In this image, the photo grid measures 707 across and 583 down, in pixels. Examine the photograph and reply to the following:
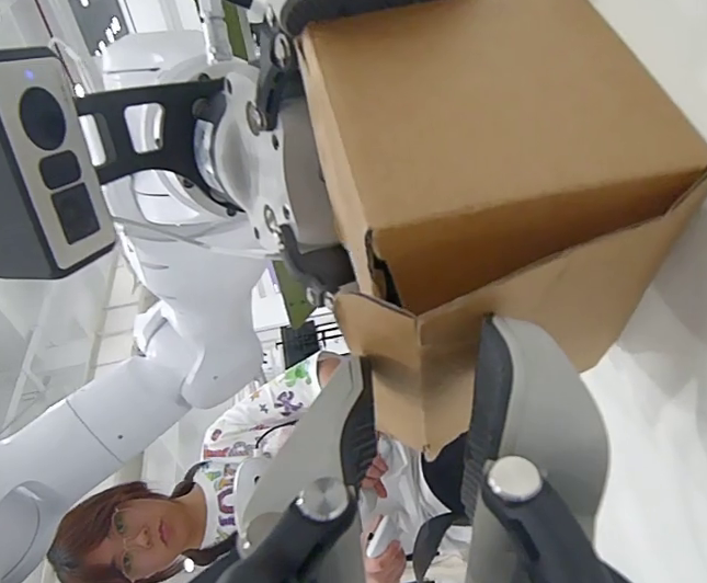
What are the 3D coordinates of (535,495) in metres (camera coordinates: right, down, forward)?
(0.027, 0.031, 0.074)

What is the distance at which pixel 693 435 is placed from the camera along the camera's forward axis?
5.18 inches

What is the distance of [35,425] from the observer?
21.21 inches

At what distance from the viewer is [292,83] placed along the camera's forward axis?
0.620 feet

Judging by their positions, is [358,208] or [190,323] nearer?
[358,208]

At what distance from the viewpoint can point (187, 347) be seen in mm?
553

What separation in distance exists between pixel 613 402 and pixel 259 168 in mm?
167

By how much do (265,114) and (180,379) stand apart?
42.4cm

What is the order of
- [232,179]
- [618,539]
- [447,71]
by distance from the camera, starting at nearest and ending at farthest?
[447,71] < [618,539] < [232,179]

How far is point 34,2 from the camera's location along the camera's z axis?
6.044 metres

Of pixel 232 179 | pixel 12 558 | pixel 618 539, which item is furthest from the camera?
pixel 12 558

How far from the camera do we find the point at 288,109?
195 mm

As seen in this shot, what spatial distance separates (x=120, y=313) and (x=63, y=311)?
0.521m

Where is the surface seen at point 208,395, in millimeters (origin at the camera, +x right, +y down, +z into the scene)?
(-156, 110, 580)

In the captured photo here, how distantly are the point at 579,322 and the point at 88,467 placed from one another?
1.799 ft

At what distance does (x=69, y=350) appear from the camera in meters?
5.698

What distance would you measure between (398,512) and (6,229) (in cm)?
86.4

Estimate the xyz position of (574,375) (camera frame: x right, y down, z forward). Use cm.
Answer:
(4.2, 1.5, 9.4)

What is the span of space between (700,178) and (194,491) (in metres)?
1.042

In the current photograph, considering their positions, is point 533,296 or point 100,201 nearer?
point 533,296

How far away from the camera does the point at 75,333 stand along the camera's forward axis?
580.6 cm

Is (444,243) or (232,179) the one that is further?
(232,179)

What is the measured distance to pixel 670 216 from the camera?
10.9 cm
